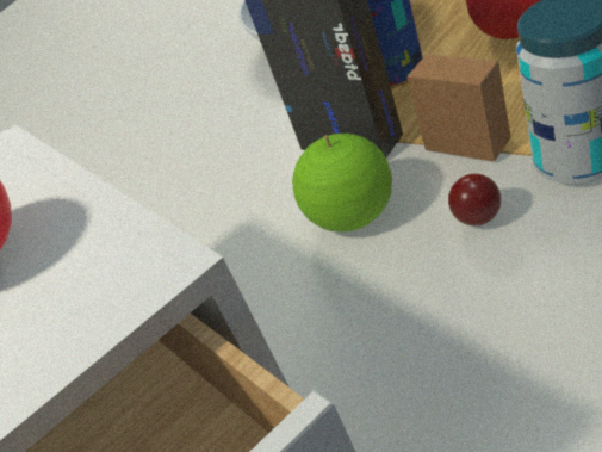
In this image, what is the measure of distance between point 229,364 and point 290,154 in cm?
41.8

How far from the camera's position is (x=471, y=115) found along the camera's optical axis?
64.9 cm

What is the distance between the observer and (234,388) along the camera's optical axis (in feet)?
1.323

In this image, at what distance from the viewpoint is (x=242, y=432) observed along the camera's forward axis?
41.5cm

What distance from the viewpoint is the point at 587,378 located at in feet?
1.631

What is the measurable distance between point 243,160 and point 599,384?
411 mm

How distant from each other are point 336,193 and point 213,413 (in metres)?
0.235

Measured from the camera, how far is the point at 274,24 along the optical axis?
671 mm

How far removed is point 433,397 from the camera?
521 mm

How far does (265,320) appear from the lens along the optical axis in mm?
619

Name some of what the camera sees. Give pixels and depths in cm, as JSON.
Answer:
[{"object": "ball", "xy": [475, 199], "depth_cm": 59.8}, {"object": "box", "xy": [460, 106], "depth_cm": 65.0}]

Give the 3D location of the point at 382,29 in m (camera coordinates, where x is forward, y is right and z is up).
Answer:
(0.753, 0.074, 0.180)

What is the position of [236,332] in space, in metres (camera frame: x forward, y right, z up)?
(0.409, -0.032, -0.053)

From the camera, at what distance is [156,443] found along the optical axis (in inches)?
16.80

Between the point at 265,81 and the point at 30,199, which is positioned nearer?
the point at 30,199

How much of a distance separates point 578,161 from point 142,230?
0.341 metres
